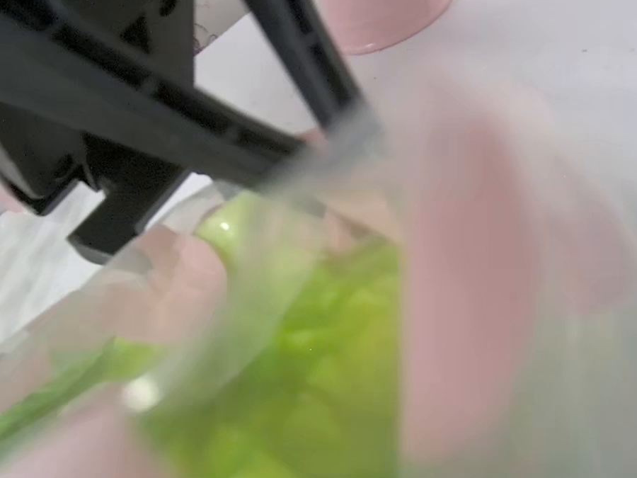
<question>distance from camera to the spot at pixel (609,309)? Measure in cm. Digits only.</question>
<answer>15.1</answer>
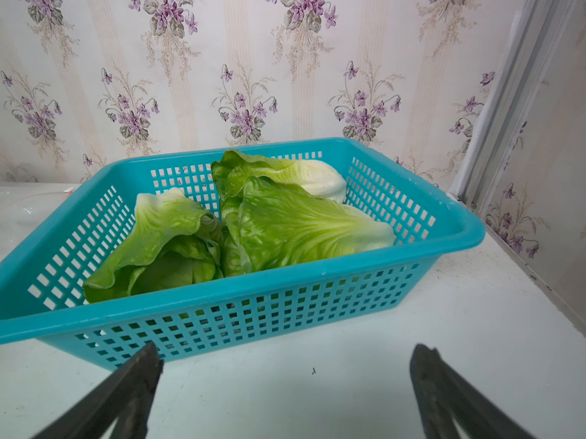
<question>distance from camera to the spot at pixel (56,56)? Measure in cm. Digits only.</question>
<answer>44.1</answer>
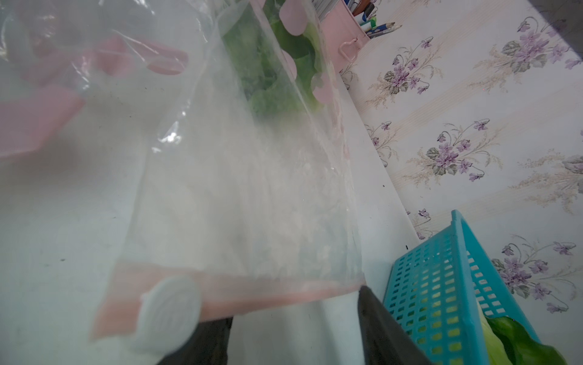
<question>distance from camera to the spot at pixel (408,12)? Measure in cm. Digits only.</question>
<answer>49.4</answer>
